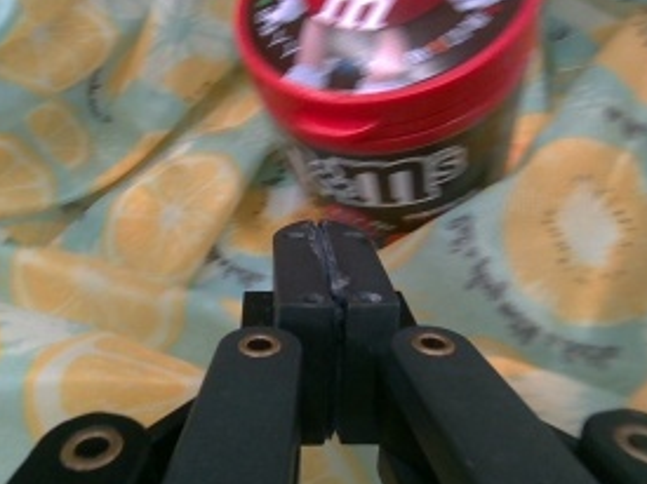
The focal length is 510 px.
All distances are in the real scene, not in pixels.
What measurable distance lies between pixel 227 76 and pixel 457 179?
10.5cm

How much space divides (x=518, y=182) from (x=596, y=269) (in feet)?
0.094

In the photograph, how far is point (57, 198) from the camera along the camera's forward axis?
177 mm

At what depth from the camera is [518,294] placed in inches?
5.00

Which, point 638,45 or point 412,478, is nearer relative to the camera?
point 412,478

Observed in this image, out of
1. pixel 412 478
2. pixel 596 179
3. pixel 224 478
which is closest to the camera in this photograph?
pixel 224 478

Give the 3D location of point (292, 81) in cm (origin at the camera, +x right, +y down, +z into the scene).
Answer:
(-0.6, -3.2, 10.0)

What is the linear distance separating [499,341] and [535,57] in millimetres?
106

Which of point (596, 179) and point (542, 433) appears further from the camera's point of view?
point (596, 179)

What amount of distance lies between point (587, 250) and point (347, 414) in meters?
0.085

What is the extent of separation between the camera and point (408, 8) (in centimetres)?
10.0

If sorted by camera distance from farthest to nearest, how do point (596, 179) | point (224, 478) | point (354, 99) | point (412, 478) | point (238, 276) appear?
1. point (238, 276)
2. point (596, 179)
3. point (354, 99)
4. point (412, 478)
5. point (224, 478)

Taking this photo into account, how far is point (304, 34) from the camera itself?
0.340 ft

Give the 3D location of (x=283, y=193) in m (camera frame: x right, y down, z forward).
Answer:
(-0.014, -0.016, 0.175)

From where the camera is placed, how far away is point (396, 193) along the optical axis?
0.121 metres

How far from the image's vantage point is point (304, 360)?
0.258ft

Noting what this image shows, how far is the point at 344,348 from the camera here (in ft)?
0.257

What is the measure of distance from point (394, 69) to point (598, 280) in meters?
0.077

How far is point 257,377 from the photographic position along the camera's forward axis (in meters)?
0.064

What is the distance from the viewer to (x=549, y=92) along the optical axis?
0.172m

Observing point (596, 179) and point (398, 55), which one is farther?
point (596, 179)

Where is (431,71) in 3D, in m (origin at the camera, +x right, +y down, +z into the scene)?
(0.019, -0.031, 0.095)

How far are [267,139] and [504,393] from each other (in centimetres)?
12.5
